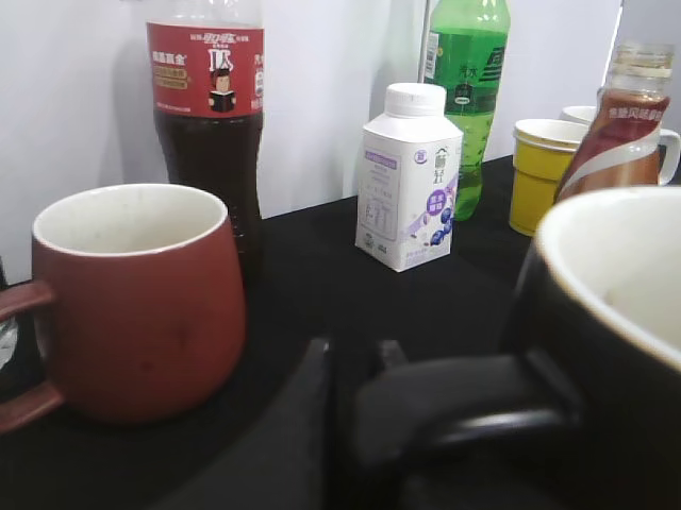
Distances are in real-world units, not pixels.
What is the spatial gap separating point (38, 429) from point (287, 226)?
23.9 centimetres

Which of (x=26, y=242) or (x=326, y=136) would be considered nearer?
(x=26, y=242)

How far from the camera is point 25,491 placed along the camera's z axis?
18.9cm

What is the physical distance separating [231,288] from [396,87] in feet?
0.628

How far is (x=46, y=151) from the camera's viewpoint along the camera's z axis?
310mm

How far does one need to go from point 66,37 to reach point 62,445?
219mm

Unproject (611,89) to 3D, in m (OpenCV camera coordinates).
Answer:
(0.136, -0.074, 0.265)

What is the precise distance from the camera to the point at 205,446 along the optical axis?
21.1 centimetres

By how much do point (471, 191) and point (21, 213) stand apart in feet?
1.078

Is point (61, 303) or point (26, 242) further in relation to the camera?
point (26, 242)

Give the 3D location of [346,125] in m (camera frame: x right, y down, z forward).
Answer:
(0.005, -0.100, 0.468)

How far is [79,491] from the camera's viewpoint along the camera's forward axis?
190 mm

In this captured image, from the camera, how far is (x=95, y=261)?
7.49 inches

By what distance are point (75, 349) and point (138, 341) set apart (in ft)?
0.079

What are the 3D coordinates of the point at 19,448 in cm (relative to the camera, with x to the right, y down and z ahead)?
(-12.5, 8.3, 20.6)

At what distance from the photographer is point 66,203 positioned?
232mm

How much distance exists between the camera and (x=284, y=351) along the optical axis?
0.272 m

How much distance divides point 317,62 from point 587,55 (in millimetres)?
476

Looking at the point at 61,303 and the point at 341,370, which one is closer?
the point at 61,303

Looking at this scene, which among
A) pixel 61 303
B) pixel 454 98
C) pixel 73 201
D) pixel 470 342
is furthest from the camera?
pixel 454 98

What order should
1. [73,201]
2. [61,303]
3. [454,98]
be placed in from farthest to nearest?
[454,98] → [73,201] → [61,303]

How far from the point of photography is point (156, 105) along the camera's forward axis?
0.942 ft

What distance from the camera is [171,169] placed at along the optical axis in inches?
11.96
